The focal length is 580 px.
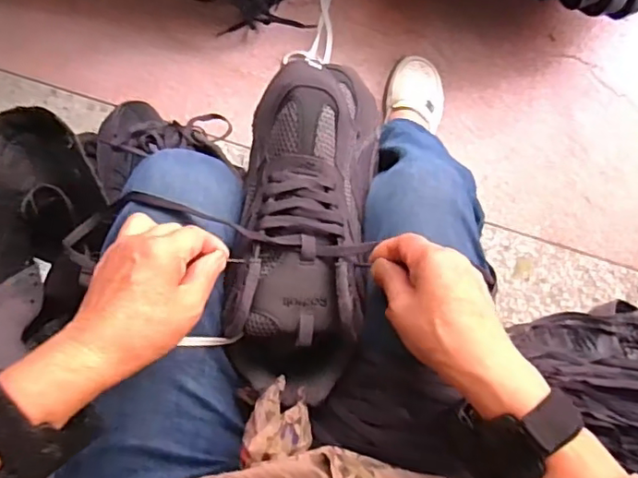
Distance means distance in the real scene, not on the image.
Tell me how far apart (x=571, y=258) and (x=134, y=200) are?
2.354 feet

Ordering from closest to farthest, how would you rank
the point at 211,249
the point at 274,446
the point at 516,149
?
the point at 274,446, the point at 211,249, the point at 516,149

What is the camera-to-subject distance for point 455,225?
45.5 cm

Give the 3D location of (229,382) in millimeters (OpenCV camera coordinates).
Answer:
(-69, 111, 447)

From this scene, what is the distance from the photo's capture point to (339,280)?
41.7 cm

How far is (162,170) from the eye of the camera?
452 mm

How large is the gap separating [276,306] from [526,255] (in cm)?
60.9

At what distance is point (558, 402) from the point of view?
32.4 cm

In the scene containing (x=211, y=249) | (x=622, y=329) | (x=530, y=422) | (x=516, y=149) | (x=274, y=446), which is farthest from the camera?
(x=516, y=149)

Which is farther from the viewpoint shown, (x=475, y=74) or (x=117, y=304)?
(x=475, y=74)

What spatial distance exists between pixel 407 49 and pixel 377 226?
543 millimetres

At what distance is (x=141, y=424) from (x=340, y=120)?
271mm

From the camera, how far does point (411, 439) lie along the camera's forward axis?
16.11 inches

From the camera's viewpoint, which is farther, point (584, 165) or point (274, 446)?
point (584, 165)

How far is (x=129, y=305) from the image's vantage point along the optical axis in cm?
32.2

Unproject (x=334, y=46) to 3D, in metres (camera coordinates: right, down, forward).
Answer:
(0.025, -0.306, 0.927)

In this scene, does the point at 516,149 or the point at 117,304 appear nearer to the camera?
the point at 117,304

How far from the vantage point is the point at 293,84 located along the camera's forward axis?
0.43 m

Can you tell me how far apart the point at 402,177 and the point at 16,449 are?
32.4 cm

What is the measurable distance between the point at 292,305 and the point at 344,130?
0.491 ft

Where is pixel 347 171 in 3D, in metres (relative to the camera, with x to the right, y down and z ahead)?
(0.023, -0.055, 0.472)

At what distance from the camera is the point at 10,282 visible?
0.56m

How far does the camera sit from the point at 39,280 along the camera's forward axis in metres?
0.58
